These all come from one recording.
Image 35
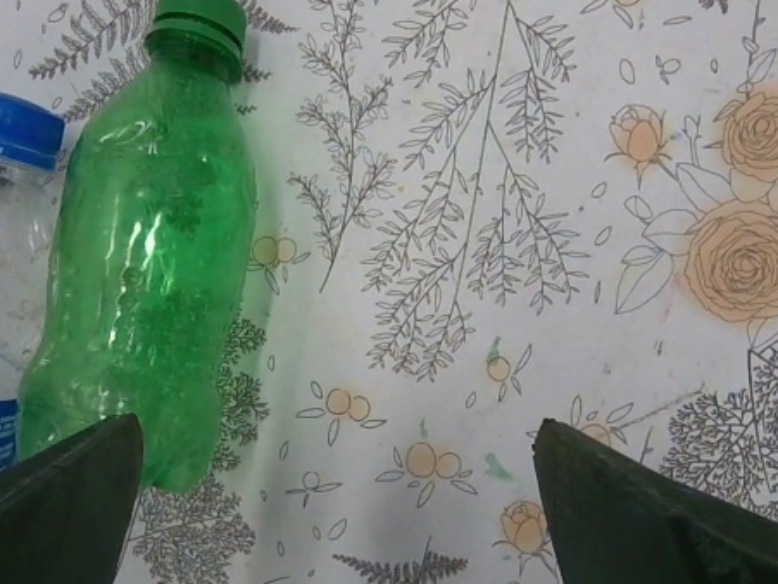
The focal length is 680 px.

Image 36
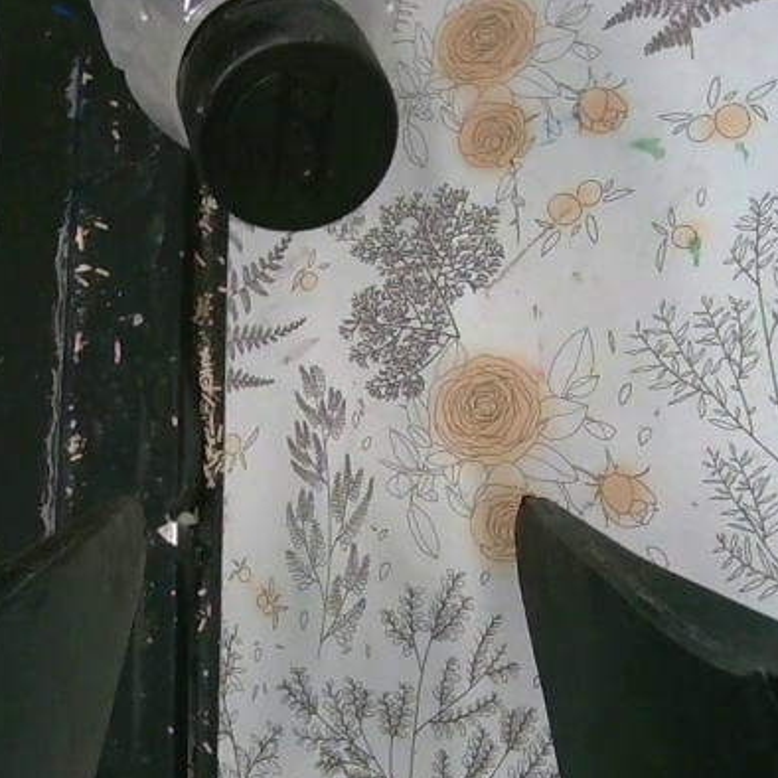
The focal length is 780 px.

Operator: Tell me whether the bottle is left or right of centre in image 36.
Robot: left
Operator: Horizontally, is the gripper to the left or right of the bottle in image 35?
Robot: right
